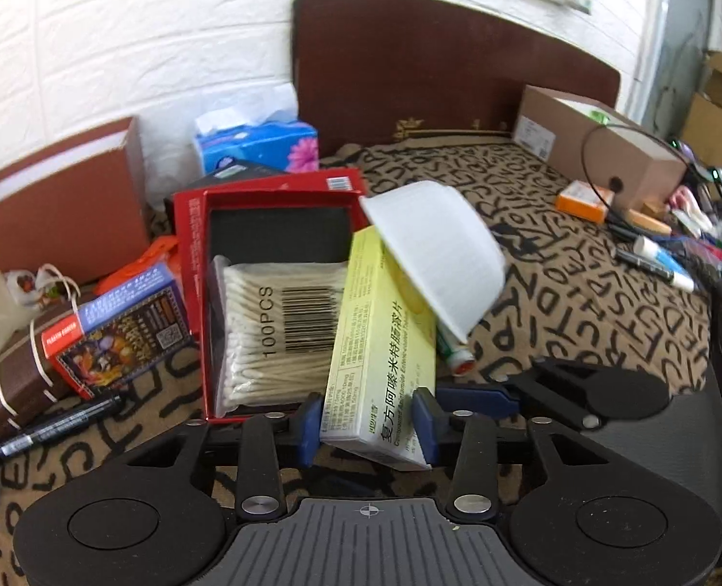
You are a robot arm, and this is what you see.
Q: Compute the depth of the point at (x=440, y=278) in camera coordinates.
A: 7.2 in
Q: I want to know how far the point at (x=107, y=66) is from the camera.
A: 10.7 in
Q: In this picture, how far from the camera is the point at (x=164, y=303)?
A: 7.3 in
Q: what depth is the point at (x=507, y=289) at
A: 11.1 in
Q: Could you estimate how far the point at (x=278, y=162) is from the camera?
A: 14.7 in
